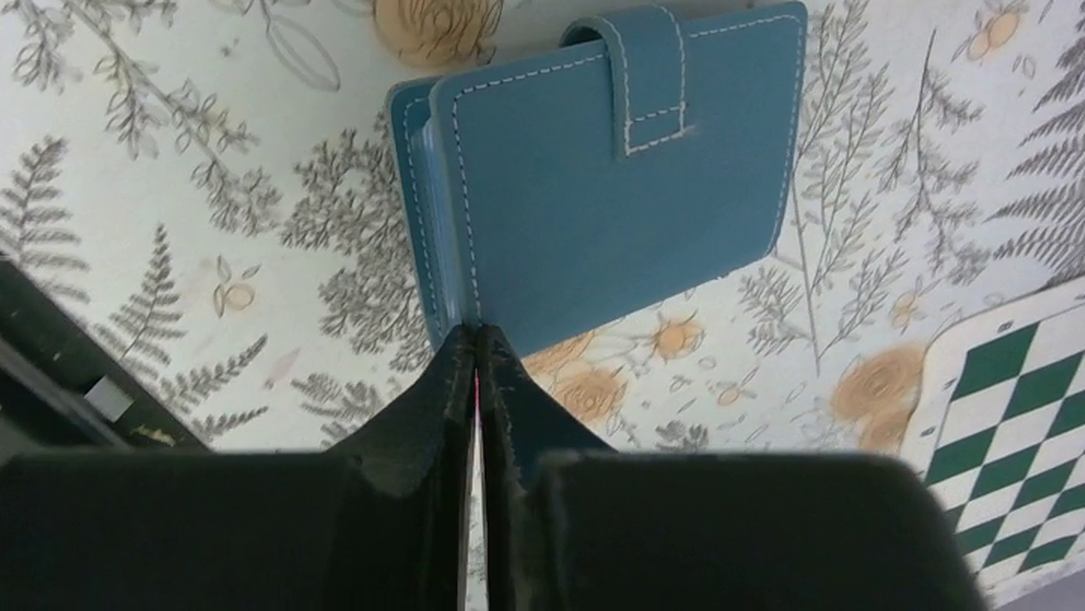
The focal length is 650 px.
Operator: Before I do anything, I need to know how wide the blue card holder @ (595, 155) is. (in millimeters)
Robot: ~105 millimeters
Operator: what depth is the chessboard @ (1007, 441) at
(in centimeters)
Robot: ~34.1 centimeters
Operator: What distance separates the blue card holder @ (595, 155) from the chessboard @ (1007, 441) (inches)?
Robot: ~13.4 inches
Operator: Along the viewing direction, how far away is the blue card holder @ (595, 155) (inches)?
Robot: ~5.8 inches
